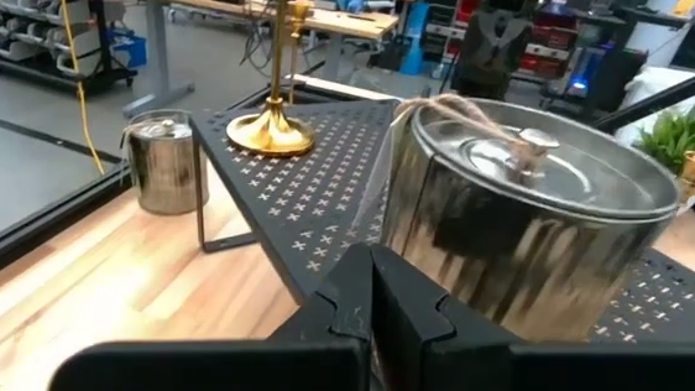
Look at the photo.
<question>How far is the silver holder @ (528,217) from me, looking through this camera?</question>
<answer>0.09 m</answer>
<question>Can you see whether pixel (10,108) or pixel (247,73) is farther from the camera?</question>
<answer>pixel (247,73)</answer>
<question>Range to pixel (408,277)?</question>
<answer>0.08 m</answer>
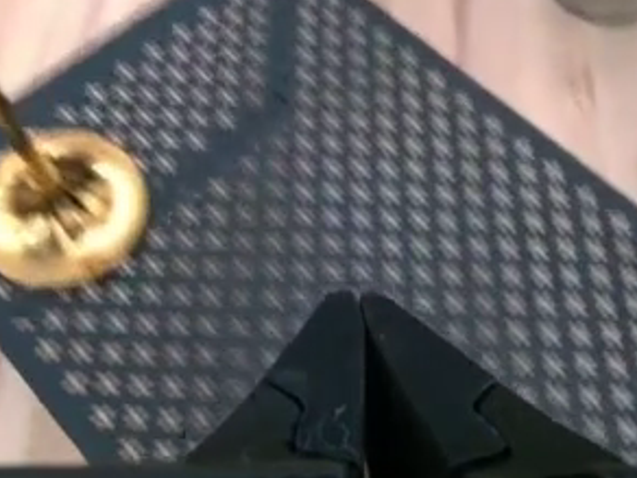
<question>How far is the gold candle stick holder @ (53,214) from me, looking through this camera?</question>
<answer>0.26 m</answer>
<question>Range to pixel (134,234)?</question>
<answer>0.27 m</answer>
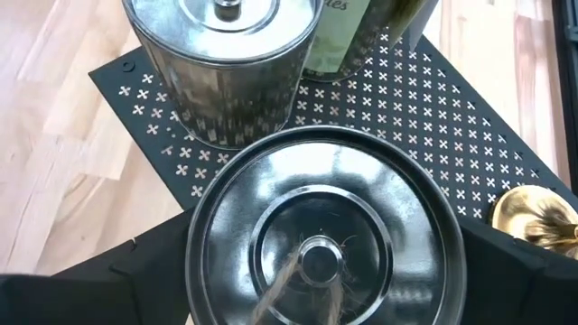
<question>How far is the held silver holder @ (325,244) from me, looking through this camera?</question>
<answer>0.08 m</answer>
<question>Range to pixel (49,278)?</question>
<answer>0.04 m</answer>
